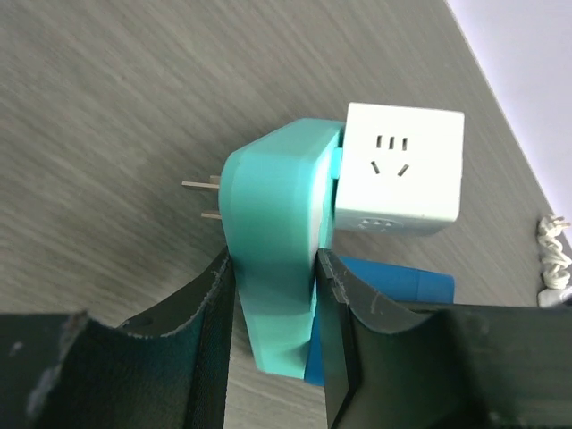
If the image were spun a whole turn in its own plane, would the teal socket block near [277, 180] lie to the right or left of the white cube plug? left
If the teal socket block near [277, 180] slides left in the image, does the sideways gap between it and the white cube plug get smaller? no
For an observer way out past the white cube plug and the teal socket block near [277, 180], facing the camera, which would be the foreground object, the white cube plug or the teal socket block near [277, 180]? the white cube plug
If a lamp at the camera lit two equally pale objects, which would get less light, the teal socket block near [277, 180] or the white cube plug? the white cube plug
